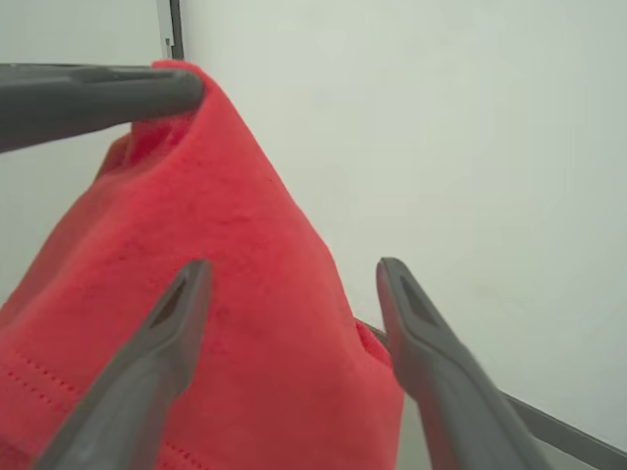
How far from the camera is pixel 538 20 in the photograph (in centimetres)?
45.7

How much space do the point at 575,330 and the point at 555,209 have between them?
16.4 cm

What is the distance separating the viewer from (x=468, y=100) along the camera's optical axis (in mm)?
530

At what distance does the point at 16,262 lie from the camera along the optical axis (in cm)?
67.0

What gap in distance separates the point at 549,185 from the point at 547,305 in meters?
0.160

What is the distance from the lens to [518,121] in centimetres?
50.1

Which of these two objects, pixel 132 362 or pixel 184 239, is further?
pixel 184 239

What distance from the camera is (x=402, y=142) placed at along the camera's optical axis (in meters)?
0.607

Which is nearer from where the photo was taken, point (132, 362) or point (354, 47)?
point (132, 362)

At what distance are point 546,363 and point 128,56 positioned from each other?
32.70 inches

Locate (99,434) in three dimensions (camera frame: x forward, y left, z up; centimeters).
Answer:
(6.4, 3.4, -3.2)

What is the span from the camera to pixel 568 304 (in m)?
0.522

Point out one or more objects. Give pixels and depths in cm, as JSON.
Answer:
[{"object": "held jersey", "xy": [261, 336], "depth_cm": 11.7}]

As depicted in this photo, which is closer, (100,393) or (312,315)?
(100,393)

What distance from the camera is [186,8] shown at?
0.799 m

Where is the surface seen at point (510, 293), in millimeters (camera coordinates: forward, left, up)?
(568, -272, -80)

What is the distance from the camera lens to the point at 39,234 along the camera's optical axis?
0.686m

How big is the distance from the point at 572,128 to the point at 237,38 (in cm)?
55.5
